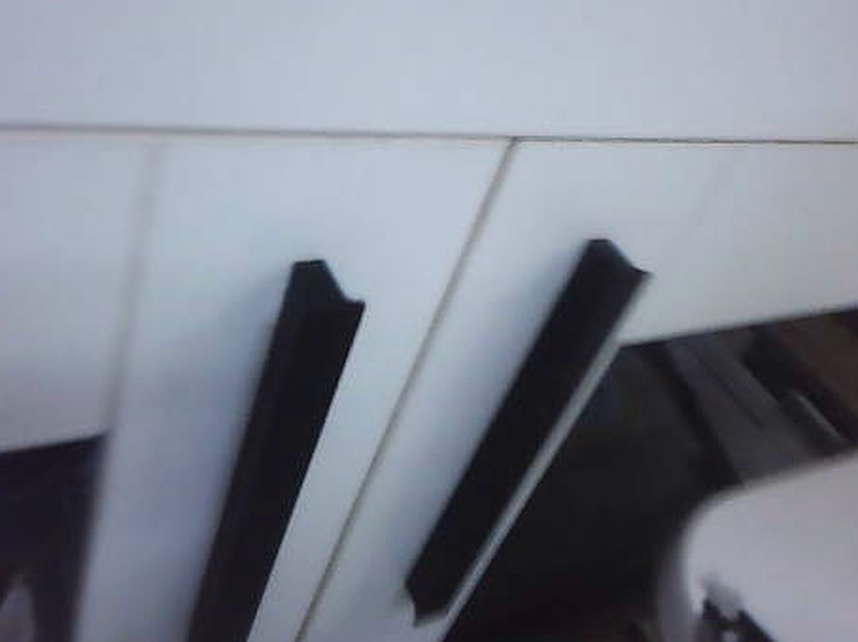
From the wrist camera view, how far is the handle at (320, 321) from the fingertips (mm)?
69mm

